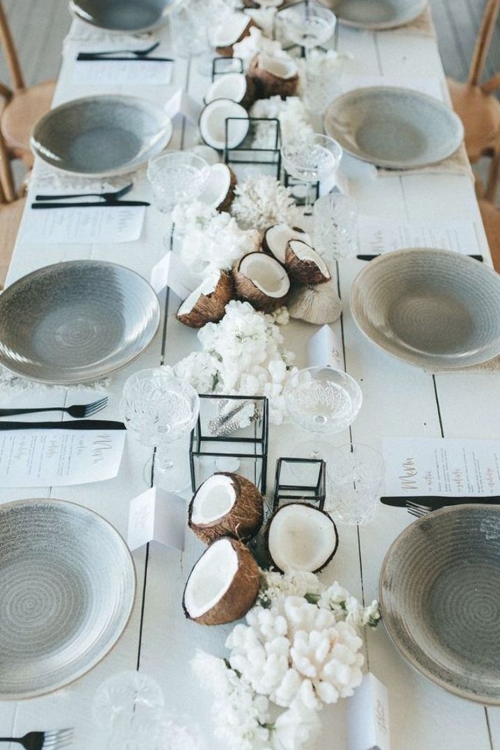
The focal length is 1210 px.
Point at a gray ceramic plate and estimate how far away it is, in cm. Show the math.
Pixel: (101, 134)
Edge pixels: (30, 143), (170, 126)
Span in pixels = sqrt((170 - 30)**2 + (143 - 126)**2) = 141 px
Physical span ~ 23.9 cm
Distance from the camera = focal length * physical span / span in pixels = 1210 * 23.9 / 141 = 205.1 cm
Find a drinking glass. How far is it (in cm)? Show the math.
Pixel: (162, 421)
Edge pixels: (150, 369), (180, 490)
Span in pixels = sqrt((180 - 150)**2 + (490 - 369)**2) = 125 px
Physical span ~ 16.5 cm
Distance from the camera = focal length * physical span / span in pixels = 1210 * 16.5 / 125 = 159.7 cm
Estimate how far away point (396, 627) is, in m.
1.46
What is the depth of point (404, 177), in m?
2.03
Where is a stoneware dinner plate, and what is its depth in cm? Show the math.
Pixel: (393, 126)
Edge pixels: (325, 116), (462, 137)
Span in pixels = sqrt((462 - 325)**2 + (137 - 116)**2) = 139 px
Physical span ~ 24.1 cm
Distance from the camera = focal length * physical span / span in pixels = 1210 * 24.1 / 139 = 209.8 cm
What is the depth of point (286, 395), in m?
1.62
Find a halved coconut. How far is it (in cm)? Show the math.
Pixel: (221, 584)
Edge pixels: (201, 623), (243, 544)
Span in pixels = sqrt((243 - 201)**2 + (623 - 544)**2) = 89 px
Physical span ~ 10.7 cm
Distance from the camera = focal length * physical span / span in pixels = 1210 * 10.7 / 89 = 145.5 cm
